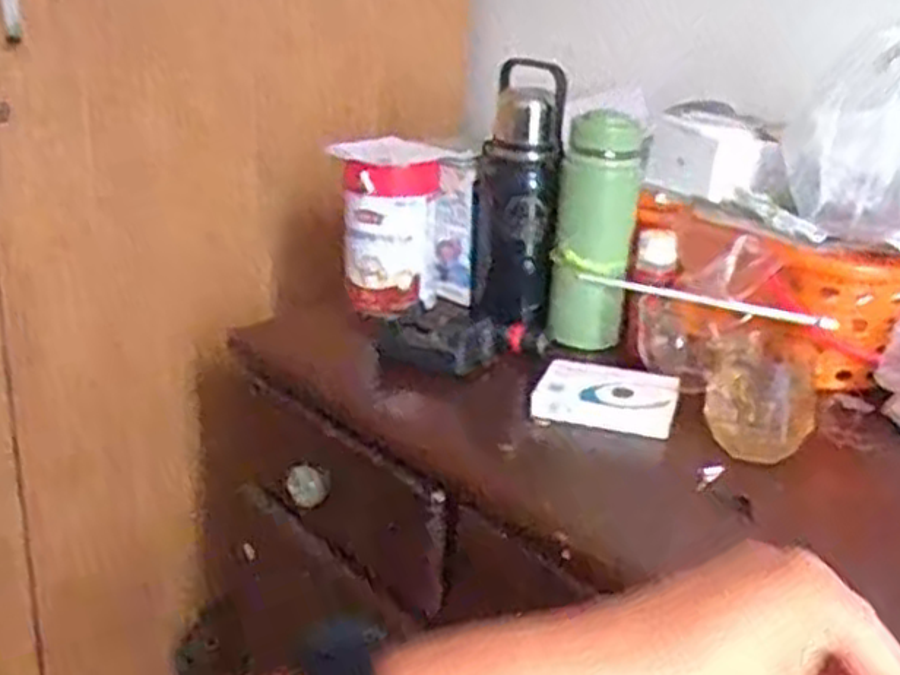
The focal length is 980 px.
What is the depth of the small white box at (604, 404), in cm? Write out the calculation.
Edge pixels: (534, 386), (676, 409)
Real size: about 12.6 cm
Apparent size = sqrt((676 - 534)^2 + (409 - 386)^2) = 144 px
Distance = focal length * real size / apparent size = 980 * 12.6 / 144 = 85.8 cm
